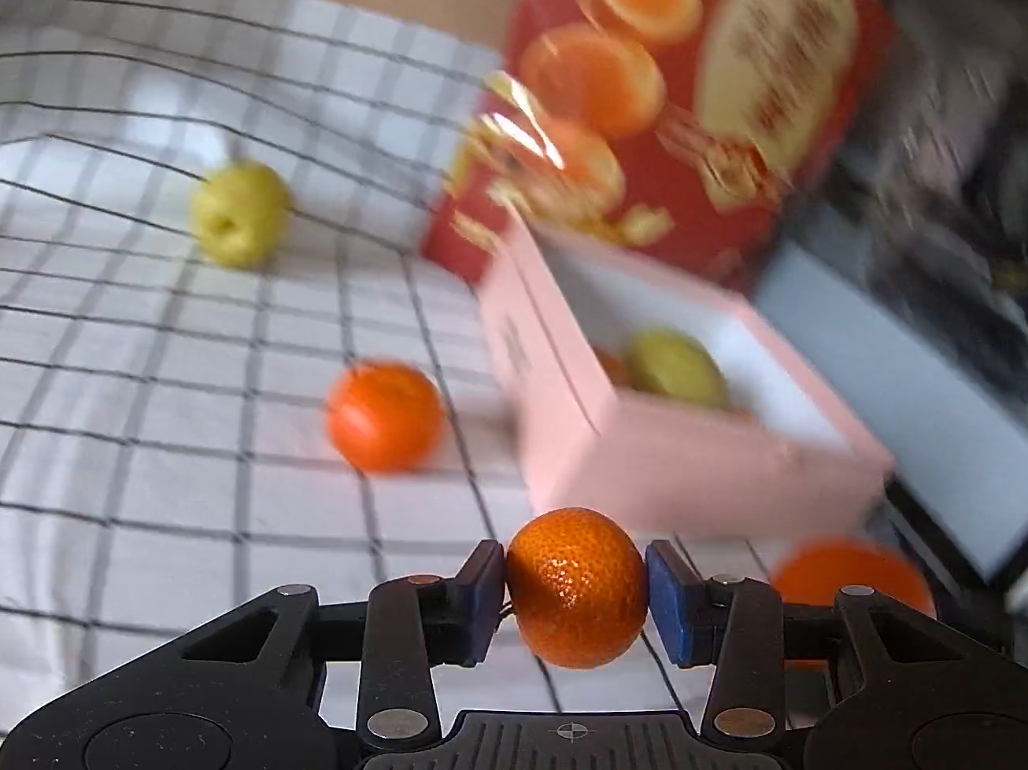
How much is the width of the small mandarin at (577, 588), in cm?
roughly 3.1 cm

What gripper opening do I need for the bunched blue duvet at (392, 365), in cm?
not in the image

